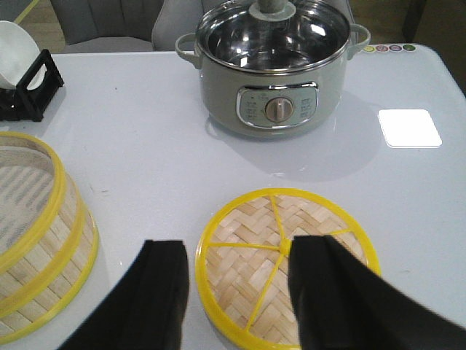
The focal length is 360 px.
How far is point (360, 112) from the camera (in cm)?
64.8
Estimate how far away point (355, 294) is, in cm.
8.2
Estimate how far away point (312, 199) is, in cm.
49.7
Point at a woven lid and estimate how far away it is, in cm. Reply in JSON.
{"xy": [245, 243], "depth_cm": 44.3}
